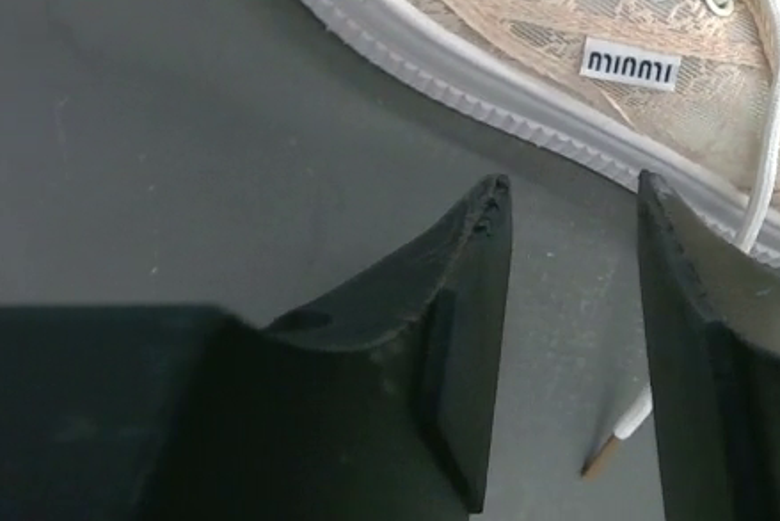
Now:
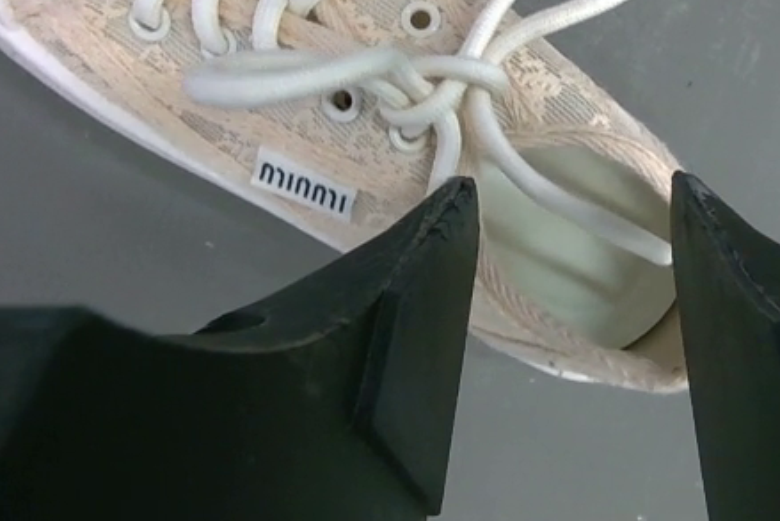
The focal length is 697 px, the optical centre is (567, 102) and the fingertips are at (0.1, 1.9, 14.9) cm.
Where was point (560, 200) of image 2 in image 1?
out of view
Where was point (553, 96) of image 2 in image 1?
out of view
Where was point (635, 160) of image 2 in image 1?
out of view
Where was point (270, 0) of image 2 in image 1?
out of view
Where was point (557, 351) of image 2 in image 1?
out of view
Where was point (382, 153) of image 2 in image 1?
[701, 19]
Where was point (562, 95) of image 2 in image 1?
out of view
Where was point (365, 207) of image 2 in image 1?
[689, 72]
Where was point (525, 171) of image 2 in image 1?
out of view
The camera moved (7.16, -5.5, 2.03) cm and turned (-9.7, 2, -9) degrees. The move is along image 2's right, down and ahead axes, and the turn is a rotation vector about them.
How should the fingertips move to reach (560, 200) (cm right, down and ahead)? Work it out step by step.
Same point in image 1: out of view, so can't triangulate
Depth ≈ 14.5 cm
Right of the camera = (x − centre x) × depth ÷ focal length = (560 − 567) × 14.5 ÷ 697 = -0.1 cm
Down from the camera = (y − centre y) × depth ÷ focal length = (200 − 102) × 14.5 ÷ 697 = 2.0 cm
From the fingertips = (right, down, depth) − fingertips = (-0.1, 2.0, 14.5) − (0.1, 1.9, 14.9) = (-0.2, 0.1, -0.4) cm
Would closing now pinch that exact spot? yes
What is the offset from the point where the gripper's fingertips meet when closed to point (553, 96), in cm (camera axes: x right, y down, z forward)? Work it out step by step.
Same point in image 1: out of view, so can't triangulate
Depth ≈ 15.8 cm
Right of the camera = (x − centre x) × depth ÷ focal length = (553 − 567) × 15.8 ÷ 697 = -0.3 cm
Down from the camera = (y − centre y) × depth ÷ focal length = (96 − 102) × 15.8 ÷ 697 = -0.1 cm
From the fingertips = (right, down, depth) − fingertips = (-0.3, -0.1, 15.8) − (0.1, 1.9, 14.9) = (-0.4, -2.0, 0.9) cm
Would closing now pinch that exact spot? no
